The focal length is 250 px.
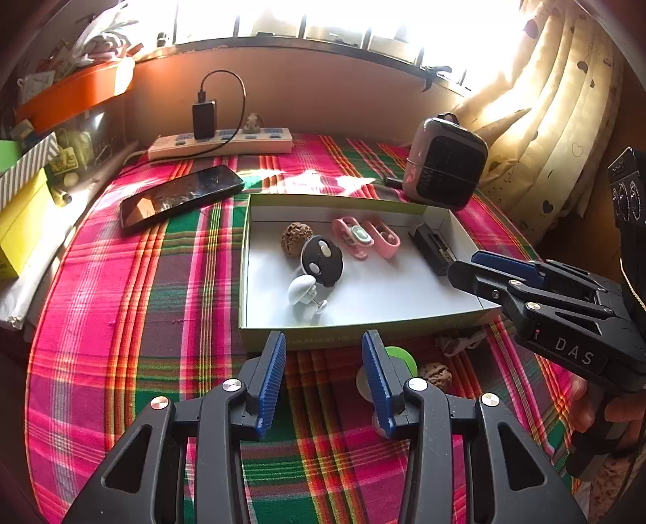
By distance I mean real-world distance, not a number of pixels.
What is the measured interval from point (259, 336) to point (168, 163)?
1.177 ft

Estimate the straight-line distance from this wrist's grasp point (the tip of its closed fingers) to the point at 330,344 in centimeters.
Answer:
4.0

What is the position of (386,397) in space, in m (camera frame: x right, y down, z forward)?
(0.020, 0.040, 0.072)

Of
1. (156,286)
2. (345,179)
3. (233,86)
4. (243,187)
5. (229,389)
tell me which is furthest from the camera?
(233,86)

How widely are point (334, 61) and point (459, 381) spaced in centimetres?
58.4

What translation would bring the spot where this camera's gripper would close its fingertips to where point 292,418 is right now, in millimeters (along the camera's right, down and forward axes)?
(-19, 58, 10)

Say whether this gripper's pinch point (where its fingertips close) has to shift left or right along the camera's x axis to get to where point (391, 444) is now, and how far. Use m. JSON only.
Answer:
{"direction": "right", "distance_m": 0.046}

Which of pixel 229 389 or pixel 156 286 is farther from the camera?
pixel 156 286

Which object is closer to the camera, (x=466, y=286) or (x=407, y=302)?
(x=466, y=286)

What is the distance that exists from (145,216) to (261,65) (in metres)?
0.401

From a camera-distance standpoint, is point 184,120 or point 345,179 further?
point 184,120

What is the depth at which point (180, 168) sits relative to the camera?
1.041 feet

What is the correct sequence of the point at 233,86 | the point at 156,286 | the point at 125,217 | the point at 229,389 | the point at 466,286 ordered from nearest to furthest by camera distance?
1. the point at 229,389
2. the point at 466,286
3. the point at 156,286
4. the point at 125,217
5. the point at 233,86

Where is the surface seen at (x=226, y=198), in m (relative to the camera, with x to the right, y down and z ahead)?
(-0.116, -0.092, 0.275)

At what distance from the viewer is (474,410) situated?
6.3 cm

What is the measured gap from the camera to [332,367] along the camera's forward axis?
0.168 metres

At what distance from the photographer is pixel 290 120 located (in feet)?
1.542

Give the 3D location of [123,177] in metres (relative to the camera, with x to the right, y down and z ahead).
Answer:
(-0.328, -0.158, 0.288)

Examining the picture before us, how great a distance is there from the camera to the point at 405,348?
18.7 centimetres

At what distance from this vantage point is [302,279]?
0.594 ft

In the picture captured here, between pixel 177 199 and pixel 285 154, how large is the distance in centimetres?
20.8

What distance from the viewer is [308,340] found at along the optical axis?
159mm

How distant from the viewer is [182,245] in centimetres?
21.6

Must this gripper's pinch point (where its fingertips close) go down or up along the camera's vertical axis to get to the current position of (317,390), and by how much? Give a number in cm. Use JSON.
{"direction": "down", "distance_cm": 4.4}

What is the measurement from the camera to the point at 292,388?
154 mm

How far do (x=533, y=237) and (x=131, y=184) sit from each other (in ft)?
3.857
